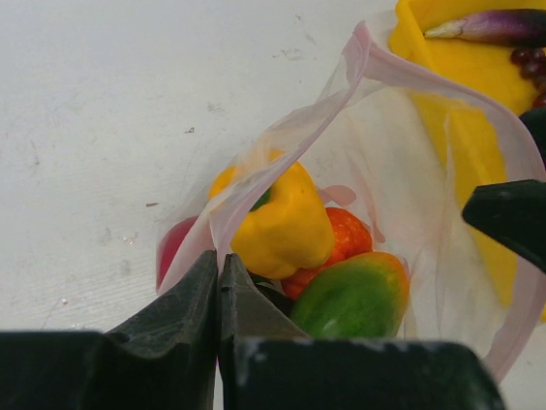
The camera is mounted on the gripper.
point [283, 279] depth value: 28.1 cm
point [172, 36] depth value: 47.9 cm
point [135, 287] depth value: 38.9 cm
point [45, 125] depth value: 41.7 cm
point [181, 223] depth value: 40.6 cm
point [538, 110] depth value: 18.1 cm
